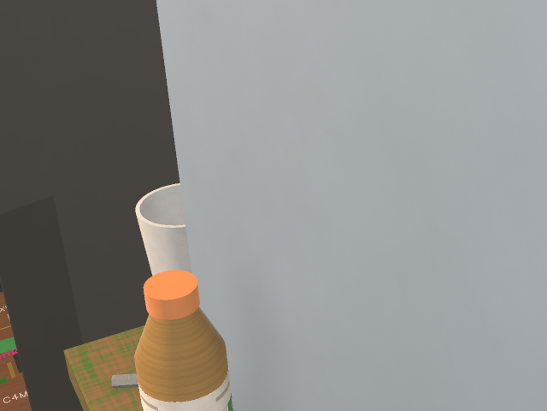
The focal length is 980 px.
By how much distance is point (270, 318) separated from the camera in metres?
0.561

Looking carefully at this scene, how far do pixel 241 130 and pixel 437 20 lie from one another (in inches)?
7.41

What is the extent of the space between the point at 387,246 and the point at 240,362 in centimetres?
22.8

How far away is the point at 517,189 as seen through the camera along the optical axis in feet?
1.110

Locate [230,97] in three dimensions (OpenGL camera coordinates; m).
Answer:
(-0.023, 0.057, -0.519)

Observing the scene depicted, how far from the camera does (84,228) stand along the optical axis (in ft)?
3.645

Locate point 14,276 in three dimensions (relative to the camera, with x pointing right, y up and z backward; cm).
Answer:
(-29.0, -7.9, -110.0)

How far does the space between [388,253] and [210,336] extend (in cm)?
15.7

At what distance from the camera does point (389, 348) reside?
0.451 m

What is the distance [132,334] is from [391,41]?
1.452 feet

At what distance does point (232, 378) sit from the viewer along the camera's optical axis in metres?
0.648

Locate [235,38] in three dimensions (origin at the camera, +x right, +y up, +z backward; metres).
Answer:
(-0.019, 0.084, -0.492)

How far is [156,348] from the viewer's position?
1.766ft

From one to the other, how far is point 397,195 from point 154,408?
223mm

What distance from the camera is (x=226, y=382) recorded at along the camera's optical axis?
562 mm

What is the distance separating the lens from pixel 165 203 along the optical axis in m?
0.734

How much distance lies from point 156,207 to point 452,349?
367 mm

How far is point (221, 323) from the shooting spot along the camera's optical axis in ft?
2.080
